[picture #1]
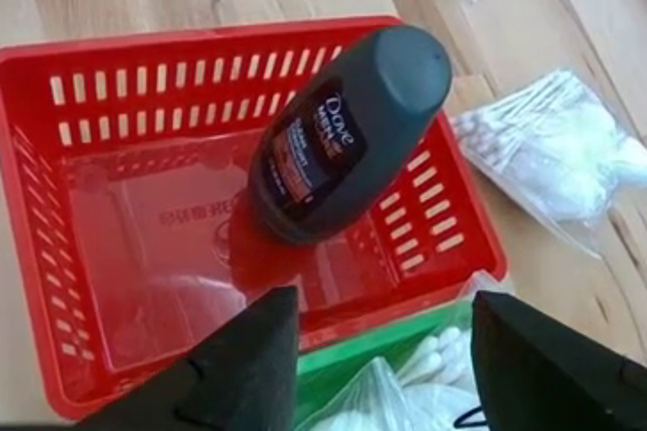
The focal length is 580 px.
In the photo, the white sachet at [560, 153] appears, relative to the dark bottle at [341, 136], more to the right.
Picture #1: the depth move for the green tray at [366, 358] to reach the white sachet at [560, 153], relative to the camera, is farther
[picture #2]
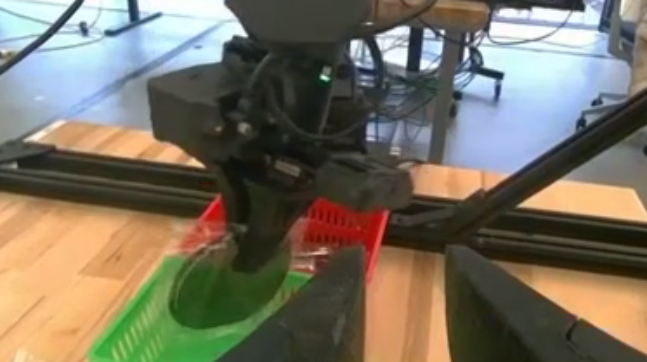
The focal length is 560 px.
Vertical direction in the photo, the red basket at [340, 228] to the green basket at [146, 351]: down.
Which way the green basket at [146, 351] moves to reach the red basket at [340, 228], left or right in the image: right.
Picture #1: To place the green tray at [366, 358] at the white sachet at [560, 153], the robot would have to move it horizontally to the right in the image.
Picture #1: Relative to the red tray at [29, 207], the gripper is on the right.
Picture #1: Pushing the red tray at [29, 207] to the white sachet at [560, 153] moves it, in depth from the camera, farther
